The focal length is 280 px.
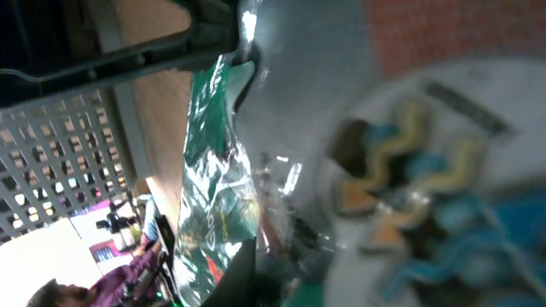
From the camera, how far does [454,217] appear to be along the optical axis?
64 mm

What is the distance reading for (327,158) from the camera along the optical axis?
0.089 meters

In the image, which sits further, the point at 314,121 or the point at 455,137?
the point at 314,121

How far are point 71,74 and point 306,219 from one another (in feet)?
0.300

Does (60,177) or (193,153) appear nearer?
(193,153)

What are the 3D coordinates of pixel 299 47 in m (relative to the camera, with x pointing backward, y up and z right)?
(-0.085, 0.032, 0.009)

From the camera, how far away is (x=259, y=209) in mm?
115

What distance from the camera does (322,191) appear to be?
9.3 cm

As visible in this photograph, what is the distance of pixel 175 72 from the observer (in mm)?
194

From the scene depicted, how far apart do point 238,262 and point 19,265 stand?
2.667 m

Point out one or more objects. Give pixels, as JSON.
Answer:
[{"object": "shiny packet", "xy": [213, 170]}]

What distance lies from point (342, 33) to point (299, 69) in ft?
0.062

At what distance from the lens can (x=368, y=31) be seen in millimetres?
68

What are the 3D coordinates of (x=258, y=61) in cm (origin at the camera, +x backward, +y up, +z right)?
(-10.2, 3.3, -0.4)

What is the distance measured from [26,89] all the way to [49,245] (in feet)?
8.540

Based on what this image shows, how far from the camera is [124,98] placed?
431 mm

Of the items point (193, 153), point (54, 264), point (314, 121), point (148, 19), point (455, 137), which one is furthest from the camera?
point (54, 264)

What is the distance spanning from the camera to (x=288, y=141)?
10.0cm
